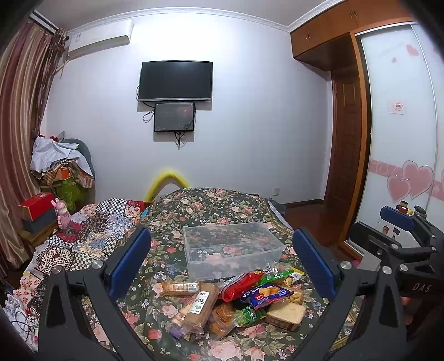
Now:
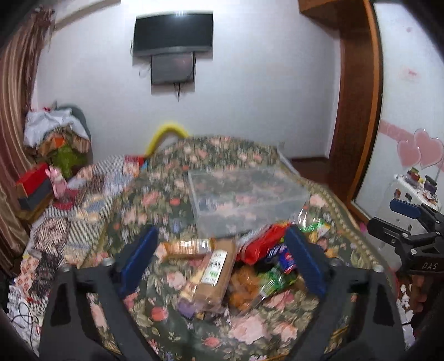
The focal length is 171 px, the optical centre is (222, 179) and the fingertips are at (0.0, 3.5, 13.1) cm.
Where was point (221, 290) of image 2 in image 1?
[203, 318]
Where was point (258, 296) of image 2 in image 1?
[231, 325]
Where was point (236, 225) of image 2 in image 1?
[221, 272]
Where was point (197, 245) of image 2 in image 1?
[188, 286]
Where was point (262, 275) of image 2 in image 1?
[238, 311]
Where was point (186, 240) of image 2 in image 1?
[179, 282]
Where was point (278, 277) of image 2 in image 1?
[251, 312]
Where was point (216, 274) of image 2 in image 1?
[200, 307]
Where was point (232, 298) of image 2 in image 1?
[211, 326]
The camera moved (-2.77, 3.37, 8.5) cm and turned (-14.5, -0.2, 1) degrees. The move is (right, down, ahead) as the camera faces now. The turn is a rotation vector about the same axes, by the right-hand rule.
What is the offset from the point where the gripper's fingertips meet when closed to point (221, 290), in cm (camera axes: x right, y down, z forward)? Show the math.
In image 1: (203, 318)
Lens distortion: too large to triangulate
Depth by eye ≈ 18.9 cm
Right of the camera ≈ -0.2 cm
Down from the camera ≈ 14.5 cm
From the fingertips = (right, down, depth) - fingertips = (-0.2, 14.5, 18.9) - (0.0, 3.5, 13.1) = (-0.2, 11.0, 5.8) cm
Between the fingers? no
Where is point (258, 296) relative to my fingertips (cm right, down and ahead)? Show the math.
In image 1: (231, 325)
Lens distortion: too large to triangulate
Depth by eye ≈ 19.1 cm
Right of the camera ≈ 4.9 cm
Down from the camera ≈ 16.1 cm
From the fingertips = (right, down, depth) - fingertips = (4.9, 16.1, 19.1) - (0.0, 3.5, 13.1) = (4.9, 12.6, 6.0) cm
Between the fingers? no
